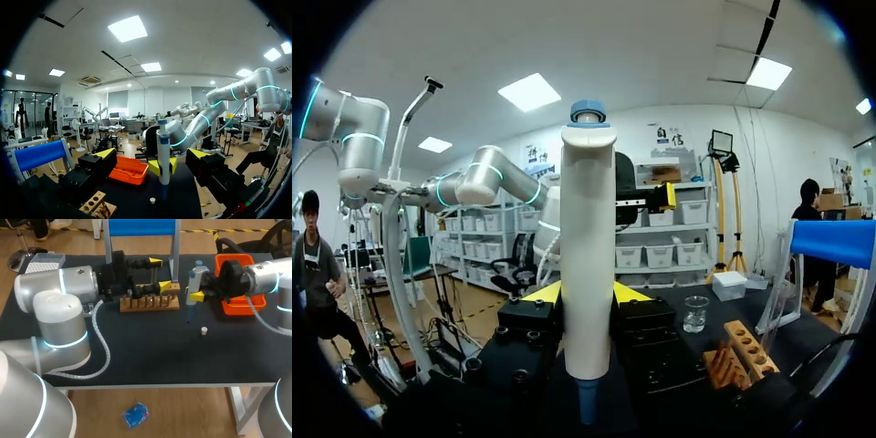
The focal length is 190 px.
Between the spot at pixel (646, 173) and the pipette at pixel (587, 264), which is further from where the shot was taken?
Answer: I'd go with the spot at pixel (646, 173).
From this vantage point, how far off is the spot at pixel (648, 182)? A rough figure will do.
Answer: I'd say 191 centimeters.
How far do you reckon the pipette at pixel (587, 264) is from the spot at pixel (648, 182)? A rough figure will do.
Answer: 196 centimeters
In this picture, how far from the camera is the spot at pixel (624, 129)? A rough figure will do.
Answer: Looks like 248 centimeters.
